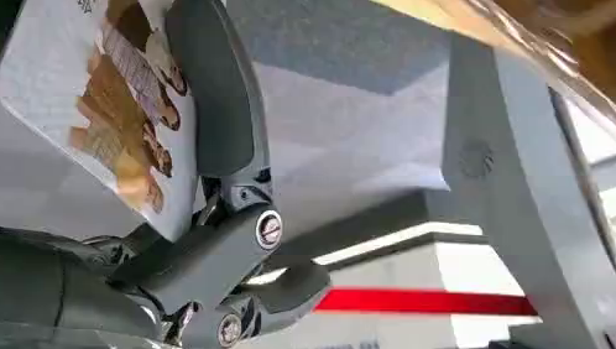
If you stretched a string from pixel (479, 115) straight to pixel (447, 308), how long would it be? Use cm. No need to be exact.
45
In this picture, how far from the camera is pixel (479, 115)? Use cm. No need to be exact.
126
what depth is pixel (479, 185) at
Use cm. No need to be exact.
125
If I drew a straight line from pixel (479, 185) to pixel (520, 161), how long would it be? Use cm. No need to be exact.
11
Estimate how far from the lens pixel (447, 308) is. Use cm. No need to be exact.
105
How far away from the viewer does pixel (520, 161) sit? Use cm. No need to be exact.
118
